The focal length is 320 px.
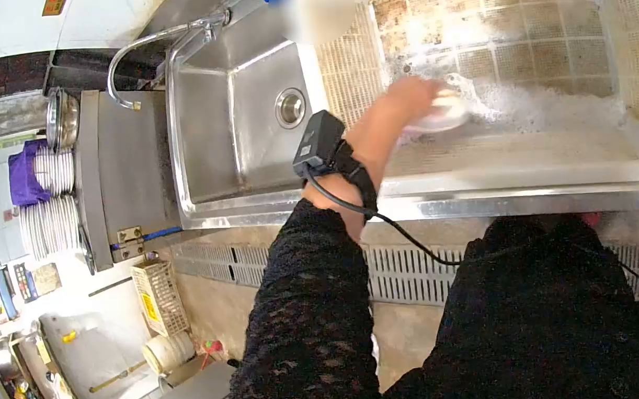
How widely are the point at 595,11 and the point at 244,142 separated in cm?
101.2

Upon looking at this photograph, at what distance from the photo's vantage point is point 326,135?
0.30 m

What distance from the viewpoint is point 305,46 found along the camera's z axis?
19.84 inches

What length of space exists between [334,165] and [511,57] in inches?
16.35

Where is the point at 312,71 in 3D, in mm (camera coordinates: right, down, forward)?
(-21, -213, 511)

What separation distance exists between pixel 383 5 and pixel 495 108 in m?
0.31

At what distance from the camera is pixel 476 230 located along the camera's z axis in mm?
1190

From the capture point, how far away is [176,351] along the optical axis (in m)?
3.16

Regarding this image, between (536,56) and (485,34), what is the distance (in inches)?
3.97

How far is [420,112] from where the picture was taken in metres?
0.44

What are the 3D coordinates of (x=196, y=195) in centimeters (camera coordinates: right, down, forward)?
(-37.3, -1.5, 92.0)

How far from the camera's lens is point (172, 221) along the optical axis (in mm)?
969

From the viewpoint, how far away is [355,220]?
308 mm

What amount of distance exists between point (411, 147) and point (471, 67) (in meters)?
0.19

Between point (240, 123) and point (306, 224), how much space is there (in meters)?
0.86

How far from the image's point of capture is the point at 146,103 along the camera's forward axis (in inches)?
38.21

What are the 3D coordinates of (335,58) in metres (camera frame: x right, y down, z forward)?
(0.017, -0.248, 0.533)

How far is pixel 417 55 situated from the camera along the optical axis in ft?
1.84
